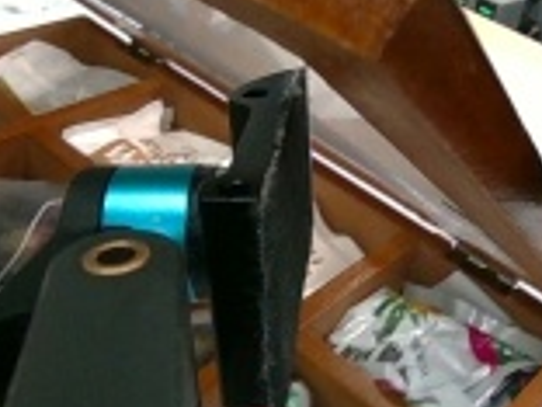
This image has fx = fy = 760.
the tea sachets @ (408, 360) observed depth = 20.3cm.
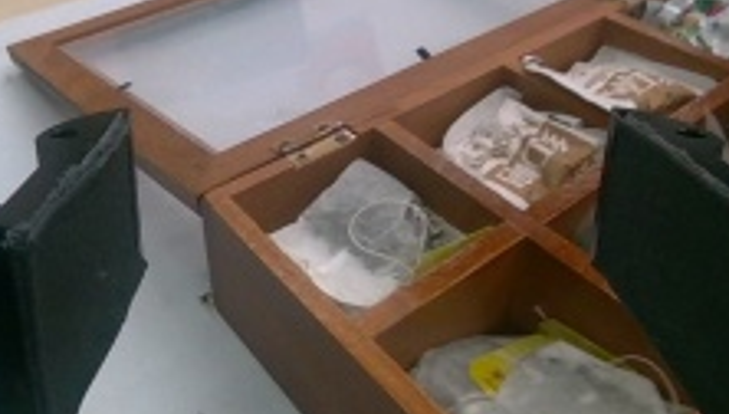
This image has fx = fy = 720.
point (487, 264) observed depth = 19.2cm.
